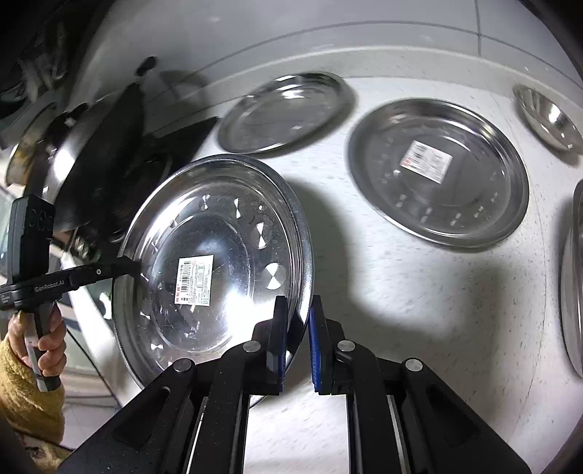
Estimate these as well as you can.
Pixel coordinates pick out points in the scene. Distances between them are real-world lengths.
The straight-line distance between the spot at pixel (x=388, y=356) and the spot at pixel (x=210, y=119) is 17.0 inches.
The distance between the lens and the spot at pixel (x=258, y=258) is 5.6 inches.
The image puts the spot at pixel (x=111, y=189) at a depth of 10.8 inches.
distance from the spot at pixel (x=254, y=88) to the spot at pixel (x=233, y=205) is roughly 12.2 inches
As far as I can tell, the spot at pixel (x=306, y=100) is 10.4 inches from the camera.
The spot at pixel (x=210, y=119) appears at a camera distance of 13.7 inches.
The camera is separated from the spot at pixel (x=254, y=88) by 13.3 inches.
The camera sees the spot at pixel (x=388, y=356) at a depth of 4.7 inches.
